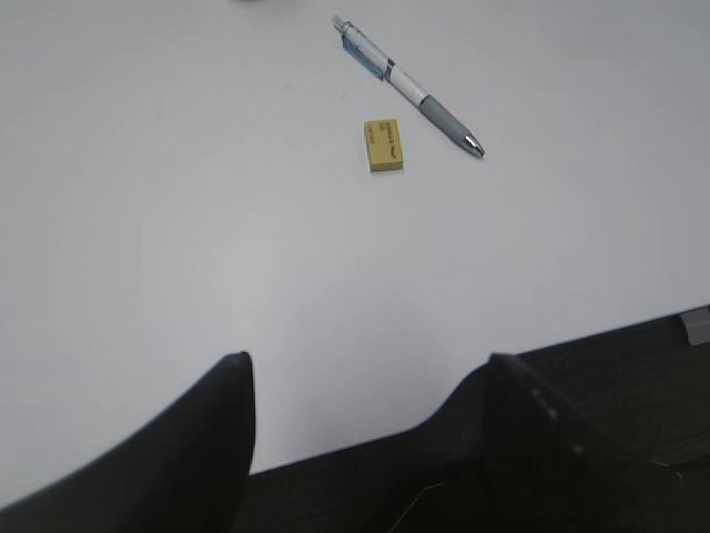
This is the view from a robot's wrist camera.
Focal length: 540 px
<question>The dark floor near (665, 390): more than 70cm from the lens or not? Reply YES or NO.</question>
<answer>YES.</answer>
<question>When you look at this picture and think about how far things are from the camera, which would you say is nearer, the spot at pixel (16, 460) or the spot at pixel (540, 209)?</question>
<answer>The spot at pixel (16, 460) is closer.</answer>
<question>How far is the spot at pixel (186, 307) away from the dark floor near (665, 390)?</question>
<answer>It's about 109.7cm.</answer>
<question>How far is the spot at pixel (307, 62) from where the picture was taken?</question>
<answer>Somewhere near 38.7cm.</answer>
<question>What is the depth value of the spot at pixel (186, 307)?</question>
<answer>The depth is 32.0cm.</answer>
<question>How far away from the viewer does the spot at pixel (473, 252) sit?</question>
<answer>Its depth is about 34.1cm.</answer>
<question>depth from camera for the spot at pixel (586, 177)</question>
<answer>36.5cm.</answer>
<question>Give me the depth of the spot at pixel (402, 322).</question>
<answer>I'd say 32.3cm.</answer>
